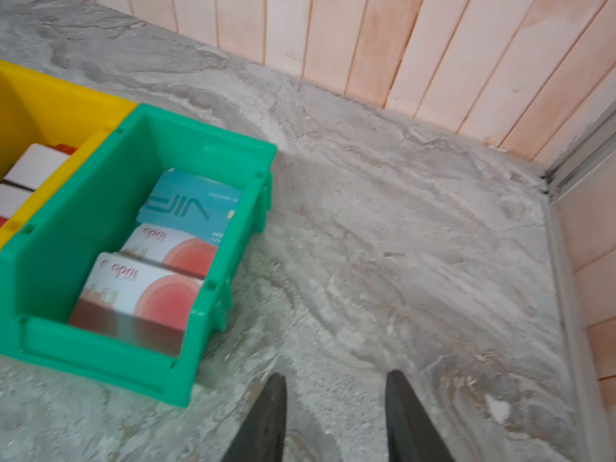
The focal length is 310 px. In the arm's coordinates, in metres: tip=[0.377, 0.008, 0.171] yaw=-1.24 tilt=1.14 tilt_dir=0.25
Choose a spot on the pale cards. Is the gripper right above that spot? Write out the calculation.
Pale cards: pixel (137, 295)
Spot straight below the gripper: (292, 435)
Error right in the image ≈ -0.123 m
Error up in the image ≈ 0.079 m
Image right, in the arm's axes = (cos(yaw), sin(yaw)) = (cos(-1.24), sin(-1.24)) = (0.325, -0.946)
Image up, in the arm's axes = (-sin(yaw), cos(yaw)) = (0.946, 0.325)
Move = error right × image right + error up × image up = -0.123 × (0.325, -0.946) + 0.079 × (0.946, 0.325) = (0.035, 0.142) m
Target = tip + move = (0.377, 0.008) + (0.035, 0.142) = (0.412, 0.150) m
Distance to move = √(0.035² + 0.142²) = 0.146 m
Lined up (within 0.02 m)? 0.146 ≥ 0.02, so no
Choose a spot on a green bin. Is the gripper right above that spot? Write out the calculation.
Green bin: pixel (70, 228)
Spot straight below the gripper: (292, 435)
Error right in the image ≈ -0.159 m
Error up in the image ≈ 0.101 m
Image right, in the arm's axes = (cos(yaw), sin(yaw)) = (cos(-1.24), sin(-1.24)) = (0.325, -0.946)
Image up, in the arm's axes = (-sin(yaw), cos(yaw)) = (0.946, 0.325)
Move = error right × image right + error up × image up = -0.159 × (0.325, -0.946) + 0.101 × (0.946, 0.325) = (0.044, 0.183) m
Target = tip + move = (0.377, 0.008) + (0.044, 0.183) = (0.421, 0.191) m
Distance to move = √(0.044² + 0.183²) = 0.188 m
Lined up (within 0.02 m)? 0.188 ≥ 0.02, so no
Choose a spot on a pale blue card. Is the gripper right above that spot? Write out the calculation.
Pale blue card: pixel (192, 206)
Spot straight below the gripper: (292, 435)
Error right in the image ≈ -0.102 m
Error up in the image ≈ 0.155 m
Image right, in the arm's axes = (cos(yaw), sin(yaw)) = (cos(-1.24), sin(-1.24)) = (0.325, -0.946)
Image up, in the arm's axes = (-sin(yaw), cos(yaw)) = (0.946, 0.325)
Move = error right × image right + error up × image up = -0.102 × (0.325, -0.946) + 0.155 × (0.946, 0.325) = (0.113, 0.147) m
Target = tip + move = (0.377, 0.008) + (0.113, 0.147) = (0.490, 0.155) m
Distance to move = √(0.113² + 0.147²) = 0.185 m
Lined up (within 0.02 m)? 0.185 ≥ 0.02, so no
